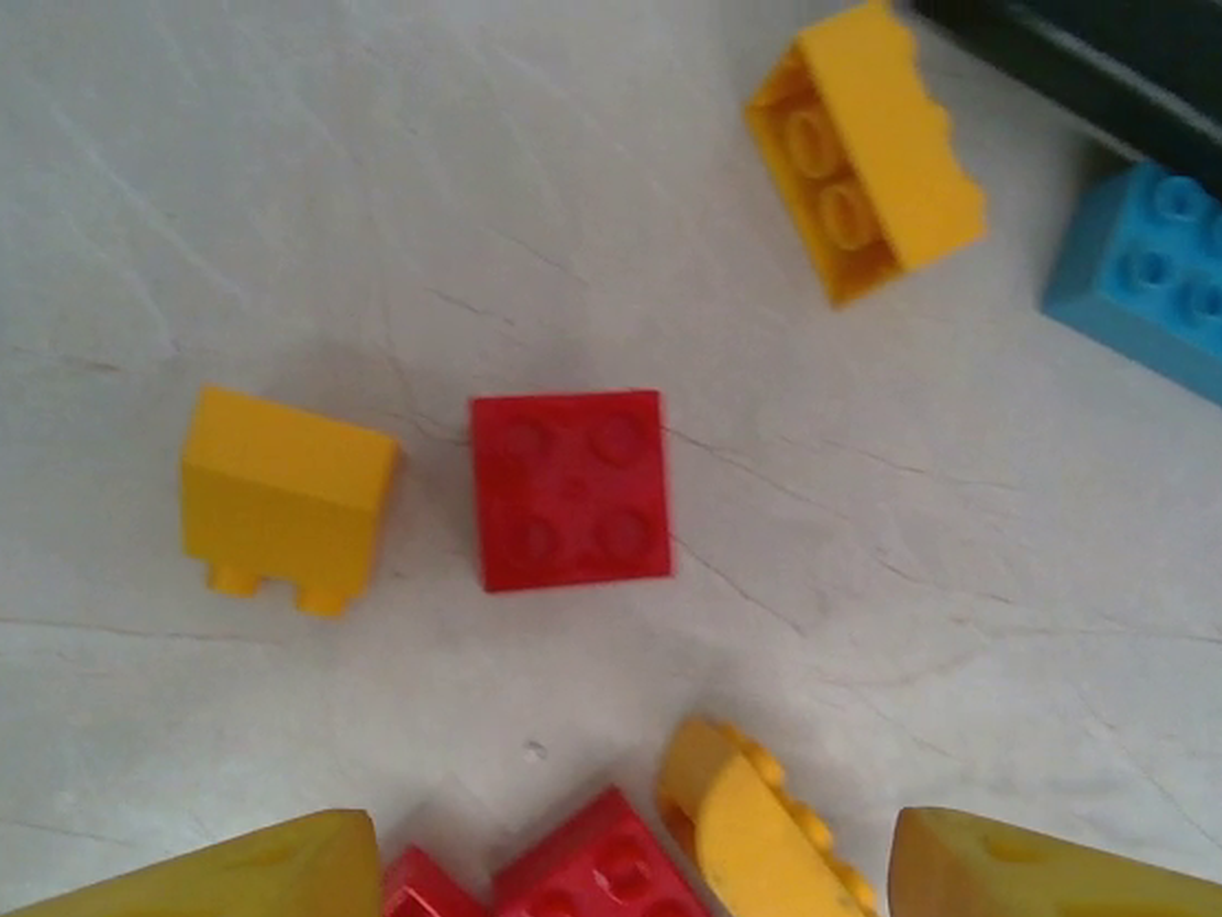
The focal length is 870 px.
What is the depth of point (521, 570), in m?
0.138
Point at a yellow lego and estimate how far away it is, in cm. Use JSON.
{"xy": [289, 495], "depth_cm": 13.9}
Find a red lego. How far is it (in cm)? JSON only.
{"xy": [572, 487], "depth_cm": 13.9}
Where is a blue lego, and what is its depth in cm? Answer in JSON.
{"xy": [1198, 286], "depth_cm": 18.3}
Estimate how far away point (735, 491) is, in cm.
18.6
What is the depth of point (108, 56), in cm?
16.0
